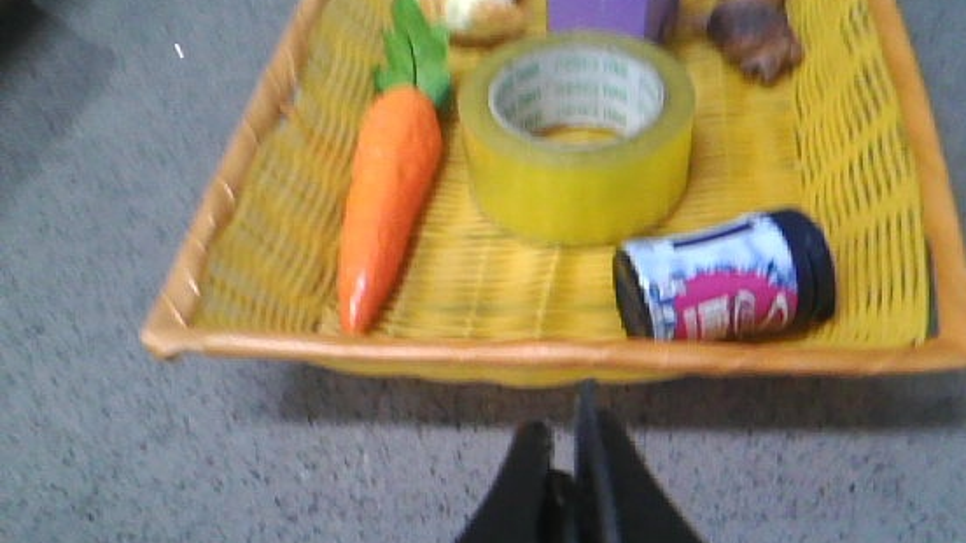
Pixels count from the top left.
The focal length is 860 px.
[request] Which would be the incorrect pick if the instruction was 'take the one on the right in this view', the toy carrot or the tape?
[1] the tape
[2] the toy carrot
[reply] [2]
[request] Listing them right to left as the camera sees them, which should I name first, the tape or the toy carrot?
[1] the toy carrot
[2] the tape
[reply] [2]
